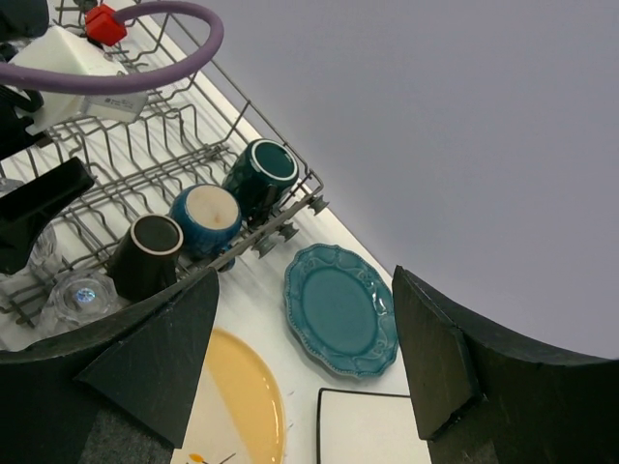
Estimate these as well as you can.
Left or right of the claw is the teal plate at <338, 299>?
right

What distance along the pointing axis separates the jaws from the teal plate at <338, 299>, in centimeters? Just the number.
20.3

